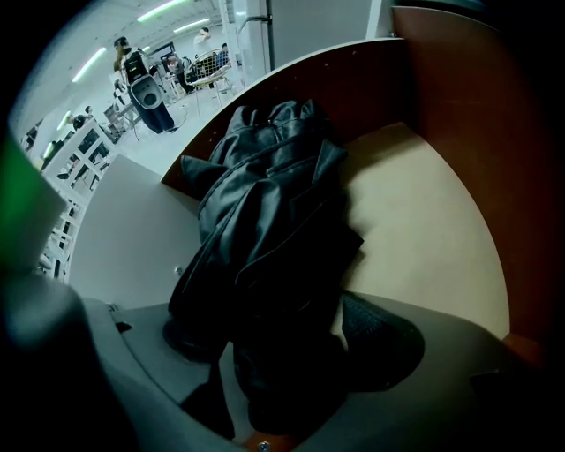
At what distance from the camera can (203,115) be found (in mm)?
1336

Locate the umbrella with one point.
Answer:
(264, 221)

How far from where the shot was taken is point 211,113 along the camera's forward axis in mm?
1325
